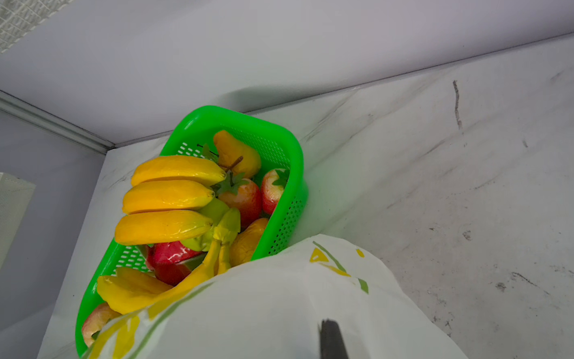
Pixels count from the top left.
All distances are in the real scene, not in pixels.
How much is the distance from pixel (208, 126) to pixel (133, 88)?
I'd say 21.5 centimeters.
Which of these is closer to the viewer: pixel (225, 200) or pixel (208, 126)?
Pixel (225, 200).
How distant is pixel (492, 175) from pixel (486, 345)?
17.0 centimeters
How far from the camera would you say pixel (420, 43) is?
Maybe 35.8 centimeters.
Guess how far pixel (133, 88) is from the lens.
Looks like 56.0 centimeters.
